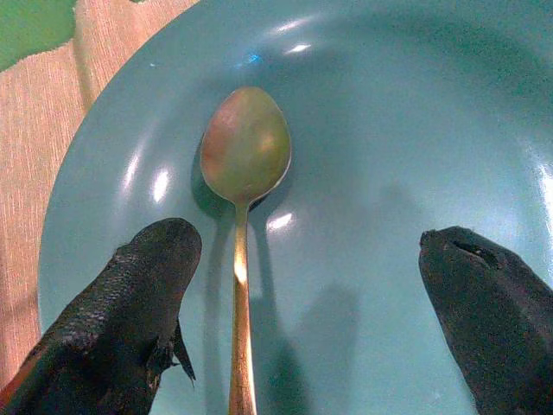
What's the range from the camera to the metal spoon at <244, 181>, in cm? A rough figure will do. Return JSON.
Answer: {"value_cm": 14}
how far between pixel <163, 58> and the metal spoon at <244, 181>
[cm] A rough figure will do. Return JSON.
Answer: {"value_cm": 7}
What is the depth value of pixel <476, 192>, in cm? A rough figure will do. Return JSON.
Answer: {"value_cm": 13}
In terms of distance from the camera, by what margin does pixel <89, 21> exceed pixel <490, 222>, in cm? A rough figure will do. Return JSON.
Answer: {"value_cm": 9}
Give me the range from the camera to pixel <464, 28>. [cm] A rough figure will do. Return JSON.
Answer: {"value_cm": 13}
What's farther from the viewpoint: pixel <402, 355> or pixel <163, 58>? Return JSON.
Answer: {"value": "pixel <163, 58>"}
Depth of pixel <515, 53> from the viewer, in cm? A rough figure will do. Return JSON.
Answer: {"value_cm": 13}
